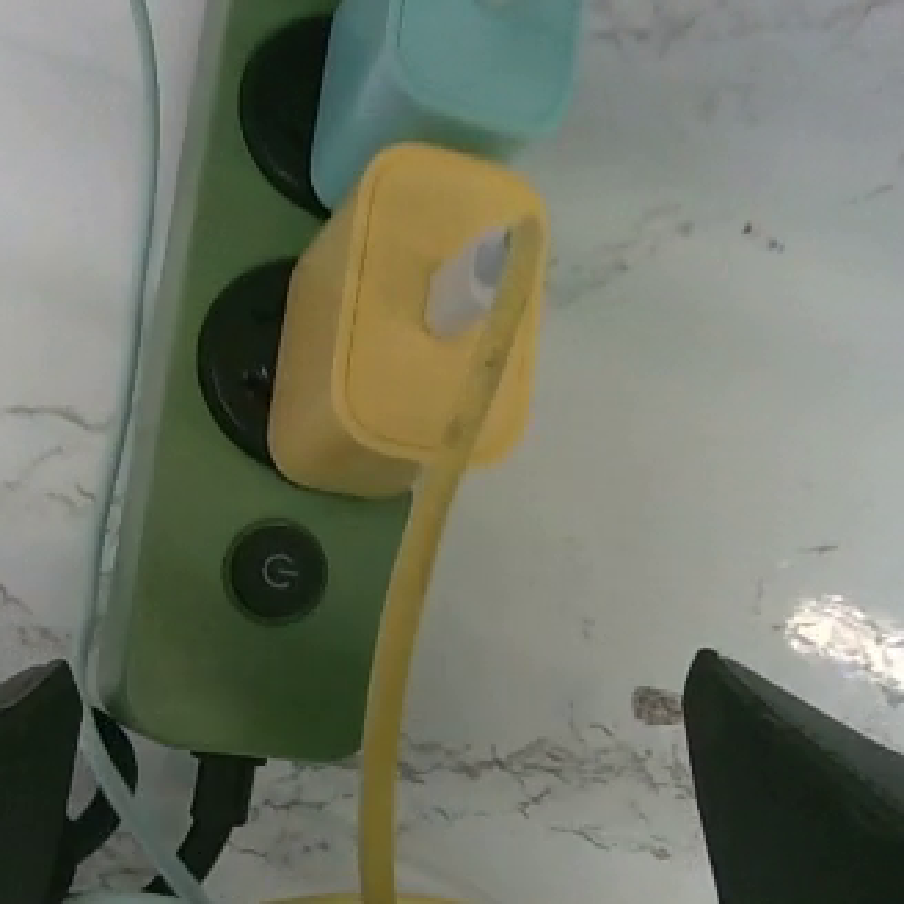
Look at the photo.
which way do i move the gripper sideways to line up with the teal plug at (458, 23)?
right
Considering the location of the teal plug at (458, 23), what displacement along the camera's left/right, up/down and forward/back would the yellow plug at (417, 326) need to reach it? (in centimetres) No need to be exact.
1 cm right, 4 cm up, 0 cm forward
